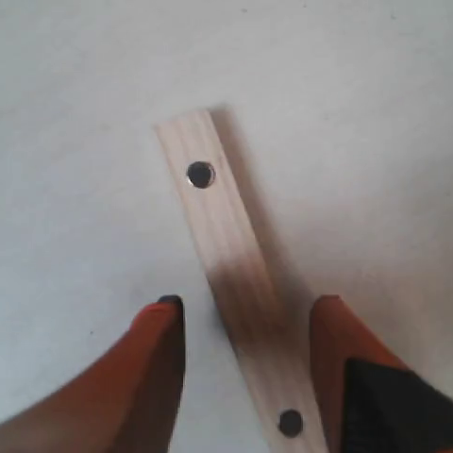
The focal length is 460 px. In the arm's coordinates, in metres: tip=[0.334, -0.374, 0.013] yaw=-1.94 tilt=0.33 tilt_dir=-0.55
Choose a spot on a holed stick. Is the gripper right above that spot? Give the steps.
Holed stick: pixel (229, 274)
Going straight down, the gripper lands at: (249, 319)
Offset right in the image ~ -0.006 m
Offset up in the image ~ 0.012 m
Image right, in the arm's axes = (cos(yaw), sin(yaw)) = (cos(-1.94), sin(-1.94)) = (-0.361, -0.933)
Image up, in the arm's axes = (-sin(yaw), cos(yaw)) = (0.933, -0.361)
Move = offset right * image right + offset up * image up = -0.006 * (-0.361, -0.933) + 0.012 * (0.933, -0.361) = (0.013, 0.001) m
Target = tip + move = (0.334, -0.374) + (0.013, 0.001) = (0.347, -0.373) m
Distance to move = sqrt(0.013**2 + 0.001**2) = 0.013 m
Lined up (within 0.02 m)? 0.013 < 0.02, so yes
